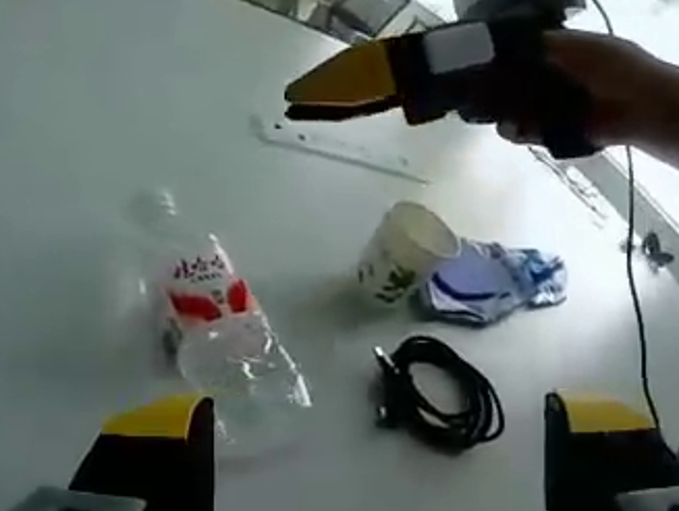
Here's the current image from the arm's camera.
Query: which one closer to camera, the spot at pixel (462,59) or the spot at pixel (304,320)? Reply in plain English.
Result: The spot at pixel (462,59) is closest.
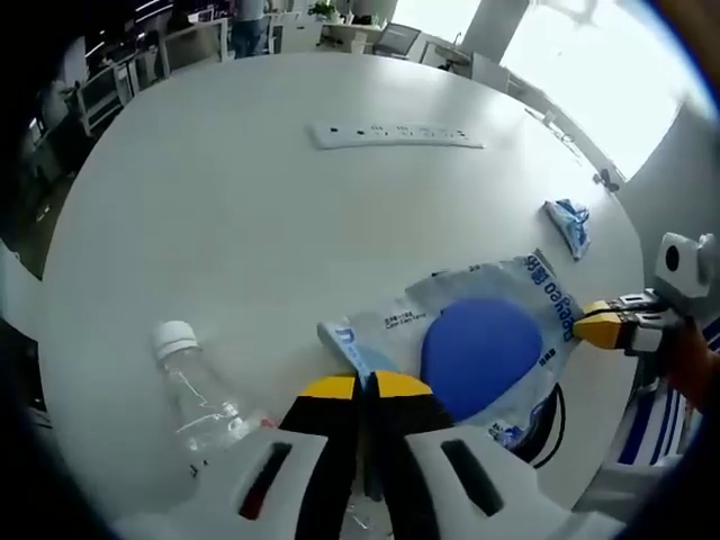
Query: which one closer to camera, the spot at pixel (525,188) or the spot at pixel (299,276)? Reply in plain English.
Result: The spot at pixel (299,276) is closest.
